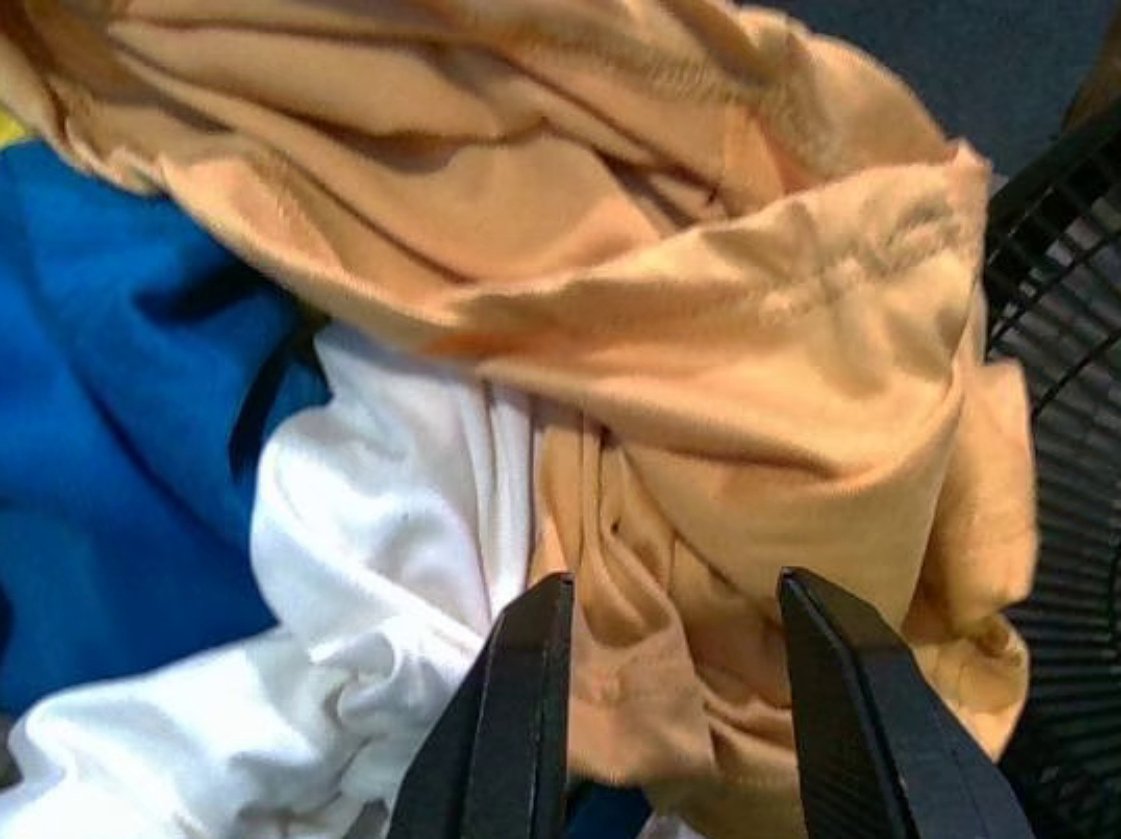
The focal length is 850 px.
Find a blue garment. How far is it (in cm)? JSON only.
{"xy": [113, 373], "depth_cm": 12.5}
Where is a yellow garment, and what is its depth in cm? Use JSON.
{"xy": [713, 234], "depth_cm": 13.5}
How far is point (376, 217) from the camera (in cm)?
14.6
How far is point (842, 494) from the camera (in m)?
0.131
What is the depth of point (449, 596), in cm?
13.5
